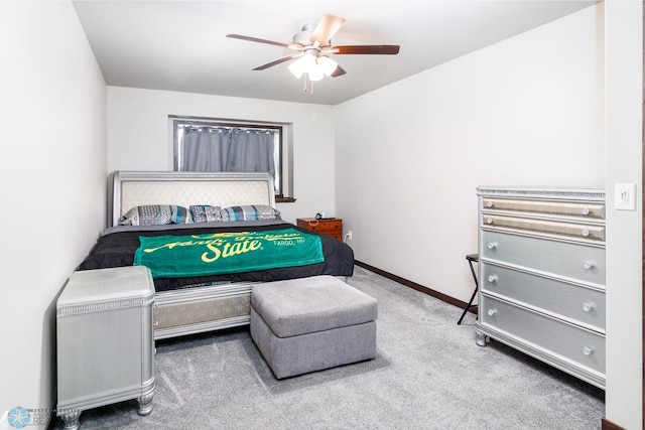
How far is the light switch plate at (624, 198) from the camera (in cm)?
166.4
